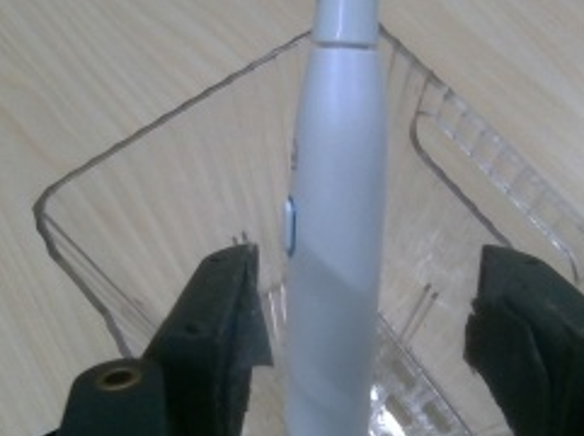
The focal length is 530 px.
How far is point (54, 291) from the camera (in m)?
0.214
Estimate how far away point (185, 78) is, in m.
0.266
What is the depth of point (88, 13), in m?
0.285
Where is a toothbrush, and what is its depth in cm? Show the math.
Position in the image: (340, 151)
Endpoints: (290, 247), (379, 251)
Apparent size = √((379 - 290)² + (251 - 247)²) = 89 px
Physical size ≈ 1.6 cm
Depth = focal length · physical size / apparent size = 530 · 1.6 / 89 = 9.5 cm
